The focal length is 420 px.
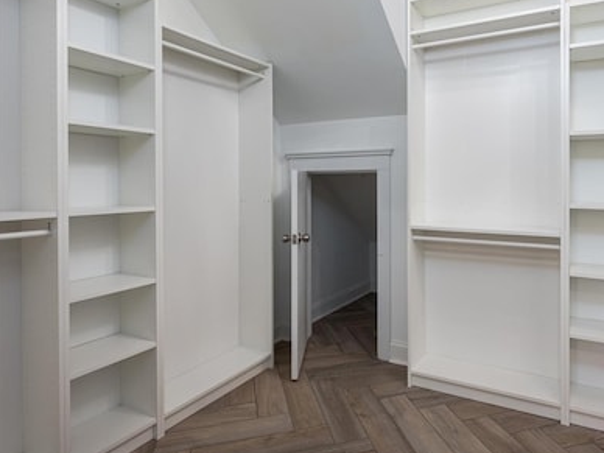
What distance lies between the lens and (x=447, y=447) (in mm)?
2062

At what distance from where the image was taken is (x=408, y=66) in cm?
246

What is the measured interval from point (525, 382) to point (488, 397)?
0.24 metres

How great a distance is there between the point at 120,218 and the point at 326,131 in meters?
1.60

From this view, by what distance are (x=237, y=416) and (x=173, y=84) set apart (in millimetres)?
1913

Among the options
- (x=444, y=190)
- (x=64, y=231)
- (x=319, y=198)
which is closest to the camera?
(x=64, y=231)

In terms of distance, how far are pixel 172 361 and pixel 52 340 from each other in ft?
3.06

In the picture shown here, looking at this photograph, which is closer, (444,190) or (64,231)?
(64,231)

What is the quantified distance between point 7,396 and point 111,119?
1291 millimetres

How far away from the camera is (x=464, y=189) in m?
2.58

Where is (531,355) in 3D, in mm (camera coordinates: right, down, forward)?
(1398, 777, 2469)

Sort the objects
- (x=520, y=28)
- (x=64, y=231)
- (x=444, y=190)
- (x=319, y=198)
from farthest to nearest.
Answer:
(x=319, y=198) → (x=444, y=190) → (x=520, y=28) → (x=64, y=231)

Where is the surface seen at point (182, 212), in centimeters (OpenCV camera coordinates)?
(-70, -10, 269)

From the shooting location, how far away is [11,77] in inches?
74.3

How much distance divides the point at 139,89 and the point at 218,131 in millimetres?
723

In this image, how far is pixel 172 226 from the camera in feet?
8.66

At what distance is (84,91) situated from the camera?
2139 mm

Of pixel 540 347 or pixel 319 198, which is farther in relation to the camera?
pixel 319 198

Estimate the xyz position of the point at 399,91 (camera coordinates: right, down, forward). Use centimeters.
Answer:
(66, -91, 269)

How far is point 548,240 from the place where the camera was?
2229mm

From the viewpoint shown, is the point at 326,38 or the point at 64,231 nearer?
the point at 64,231

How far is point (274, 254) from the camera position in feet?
12.1

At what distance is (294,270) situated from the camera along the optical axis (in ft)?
9.04
